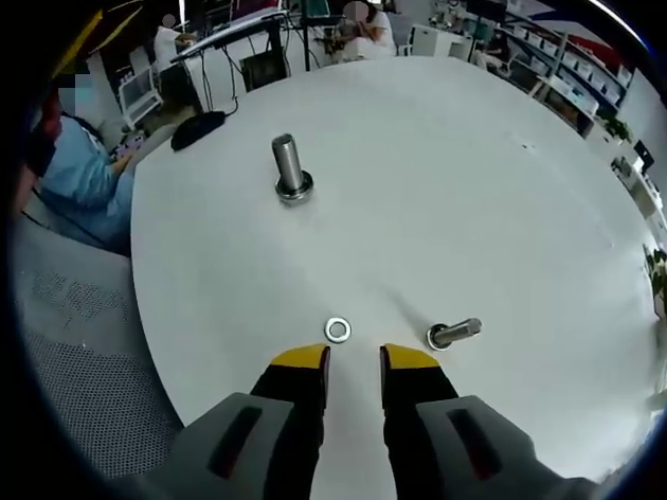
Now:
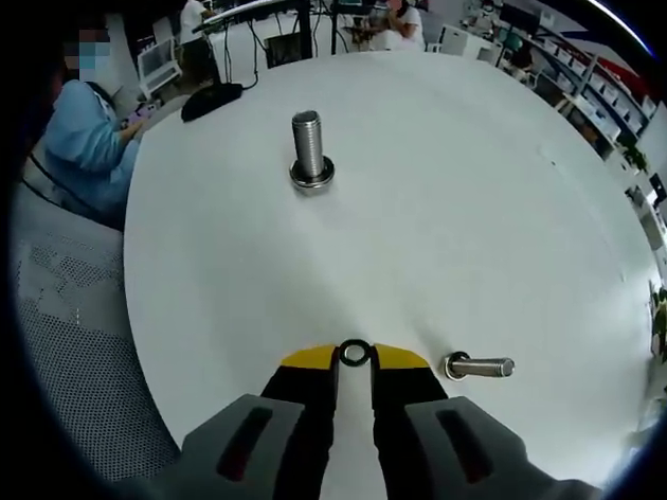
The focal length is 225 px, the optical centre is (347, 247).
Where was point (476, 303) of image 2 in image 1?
[453, 282]
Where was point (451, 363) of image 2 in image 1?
[433, 336]
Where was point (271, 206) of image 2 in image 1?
[262, 219]
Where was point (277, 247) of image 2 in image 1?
[270, 253]
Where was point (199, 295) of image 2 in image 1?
[206, 302]
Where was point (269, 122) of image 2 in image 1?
[252, 145]
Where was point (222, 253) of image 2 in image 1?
[223, 264]
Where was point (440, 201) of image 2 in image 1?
[411, 197]
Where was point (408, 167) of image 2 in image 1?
[379, 171]
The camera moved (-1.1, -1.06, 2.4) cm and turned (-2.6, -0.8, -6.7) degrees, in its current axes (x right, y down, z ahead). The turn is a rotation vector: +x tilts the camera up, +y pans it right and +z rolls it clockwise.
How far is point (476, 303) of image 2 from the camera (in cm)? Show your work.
Match in image 1: (453, 282)
Lens distortion: too large to triangulate
Estimated depth ≈ 14.4 cm
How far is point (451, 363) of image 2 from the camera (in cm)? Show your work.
Match in image 1: (433, 336)
Lens distortion: too large to triangulate
Estimated depth ≈ 11.6 cm
